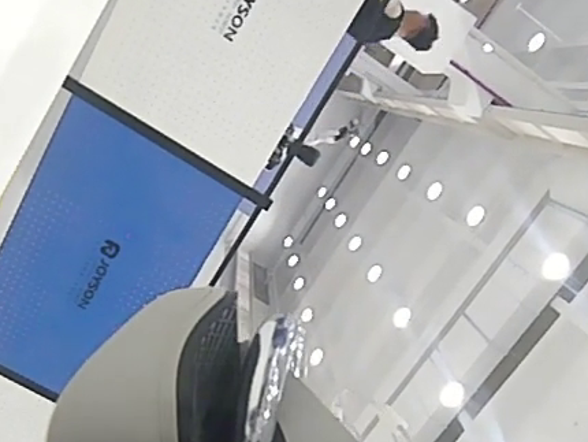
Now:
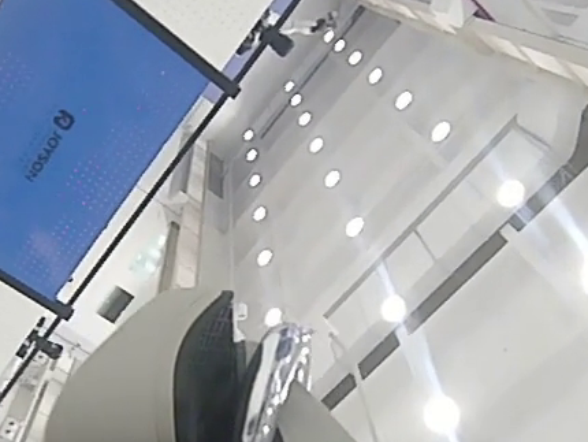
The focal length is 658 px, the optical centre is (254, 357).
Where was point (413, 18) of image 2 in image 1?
[433, 115]
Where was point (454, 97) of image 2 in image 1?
[484, 182]
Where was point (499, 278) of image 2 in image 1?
[557, 351]
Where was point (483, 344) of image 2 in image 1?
[551, 420]
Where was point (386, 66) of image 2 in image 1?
[413, 162]
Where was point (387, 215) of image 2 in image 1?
[434, 302]
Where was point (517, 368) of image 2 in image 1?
out of view
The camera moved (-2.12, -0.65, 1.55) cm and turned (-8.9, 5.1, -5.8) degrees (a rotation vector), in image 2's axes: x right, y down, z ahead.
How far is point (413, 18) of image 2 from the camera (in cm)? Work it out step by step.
Match in image 1: (433, 115)
Lens distortion: small
Corrected for the turn = (433, 115) rotated by (8.9, -5.1, 5.8) degrees = (411, 16)
Parallax in x = 411 - 413 = -2 px, too small to triangulate
Estimated depth: about 1011.0 cm
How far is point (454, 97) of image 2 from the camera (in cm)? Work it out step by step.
Match in image 1: (484, 182)
Lens distortion: small
Corrected for the turn = (484, 182) rotated by (8.9, -5.1, 5.8) degrees = (452, 96)
Parallax in x = 452 - 454 = -2 px, too small to triangulate
Estimated depth: about 970.8 cm
